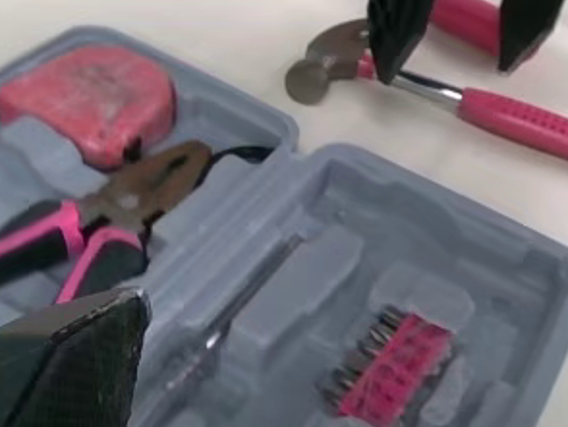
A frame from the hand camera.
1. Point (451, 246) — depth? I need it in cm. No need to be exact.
Approx. 29 cm.
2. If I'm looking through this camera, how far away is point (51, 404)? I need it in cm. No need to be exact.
Approx. 7 cm.
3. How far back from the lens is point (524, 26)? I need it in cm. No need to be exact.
Approx. 34 cm.
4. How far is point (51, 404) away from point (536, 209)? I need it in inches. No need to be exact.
Approx. 11 in.
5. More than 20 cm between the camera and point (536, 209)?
Yes.
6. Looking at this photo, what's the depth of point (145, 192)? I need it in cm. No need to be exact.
Approx. 29 cm.
